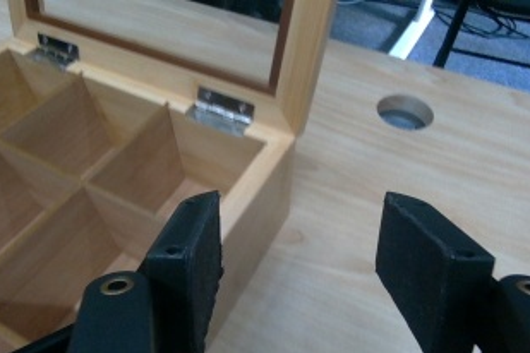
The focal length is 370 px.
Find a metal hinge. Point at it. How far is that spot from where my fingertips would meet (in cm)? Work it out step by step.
Where the fingertips would meet: pixel (293, 227), depth ≈ 11.2 cm
Metal hinge: pixel (222, 112), depth ≈ 21.6 cm
Ahead = object depth − fingertip depth = 21.6 − 11.2 = 10.4 cm
Right of the fingertips ≈ -3.3 cm
Down from the fingertips ≈ -6.0 cm
Straight-line distance = √(ahead² + right² + down²) = √(10.4² + (-3.3)² + (-6.0)²) = 12.5 cm
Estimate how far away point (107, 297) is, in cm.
6.3
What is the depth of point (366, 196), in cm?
27.2
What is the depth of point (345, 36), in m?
1.556
